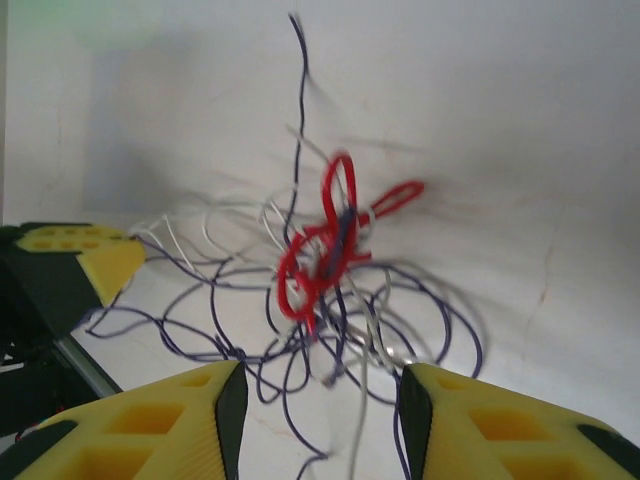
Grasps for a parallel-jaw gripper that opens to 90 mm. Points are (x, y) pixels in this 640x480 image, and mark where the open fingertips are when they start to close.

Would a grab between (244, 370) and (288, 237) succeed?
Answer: No

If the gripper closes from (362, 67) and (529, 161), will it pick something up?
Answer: No

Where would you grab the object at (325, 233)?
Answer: [[302, 225], [383, 301]]

